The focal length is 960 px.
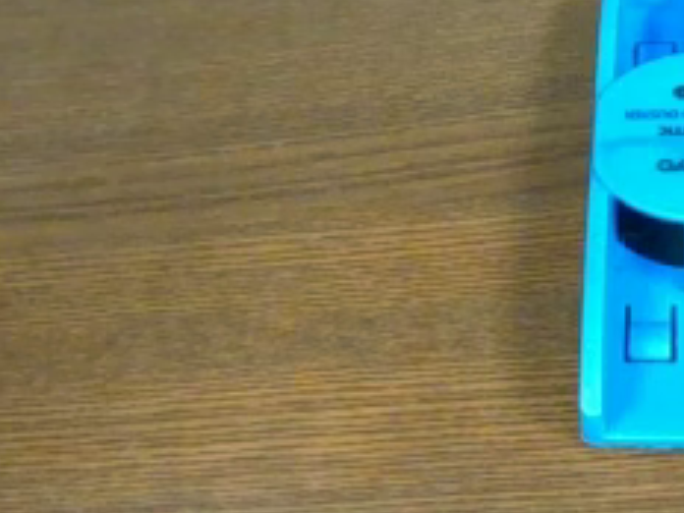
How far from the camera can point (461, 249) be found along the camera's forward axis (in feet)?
0.82

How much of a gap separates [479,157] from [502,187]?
0.044 feet

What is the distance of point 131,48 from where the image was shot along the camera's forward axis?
335 millimetres

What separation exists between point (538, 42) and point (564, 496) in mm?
146

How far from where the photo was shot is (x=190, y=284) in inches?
10.53

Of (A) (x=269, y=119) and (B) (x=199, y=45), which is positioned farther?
(B) (x=199, y=45)

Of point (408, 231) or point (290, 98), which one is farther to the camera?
point (290, 98)

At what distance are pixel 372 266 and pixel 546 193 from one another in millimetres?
50

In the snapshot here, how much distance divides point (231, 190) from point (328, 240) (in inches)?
1.44

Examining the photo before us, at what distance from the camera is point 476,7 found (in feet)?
1.00

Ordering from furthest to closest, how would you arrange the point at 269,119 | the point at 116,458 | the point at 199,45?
1. the point at 199,45
2. the point at 269,119
3. the point at 116,458

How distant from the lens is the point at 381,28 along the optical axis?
0.31 metres

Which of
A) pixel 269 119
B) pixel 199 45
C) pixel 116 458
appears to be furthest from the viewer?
pixel 199 45

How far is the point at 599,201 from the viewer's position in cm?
21.7

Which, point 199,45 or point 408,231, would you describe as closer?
point 408,231

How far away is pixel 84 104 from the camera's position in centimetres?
32.4

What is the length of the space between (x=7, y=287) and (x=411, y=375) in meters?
0.12

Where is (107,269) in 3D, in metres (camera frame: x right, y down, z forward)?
(-0.060, 0.004, 0.278)

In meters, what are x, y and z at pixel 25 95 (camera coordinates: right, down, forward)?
(-0.094, -0.048, 0.334)

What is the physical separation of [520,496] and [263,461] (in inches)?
2.40

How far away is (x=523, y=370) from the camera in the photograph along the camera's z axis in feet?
0.73

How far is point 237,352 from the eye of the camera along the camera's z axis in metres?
0.25

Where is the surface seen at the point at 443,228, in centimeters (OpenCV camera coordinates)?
(2.7, -0.7, 25.5)
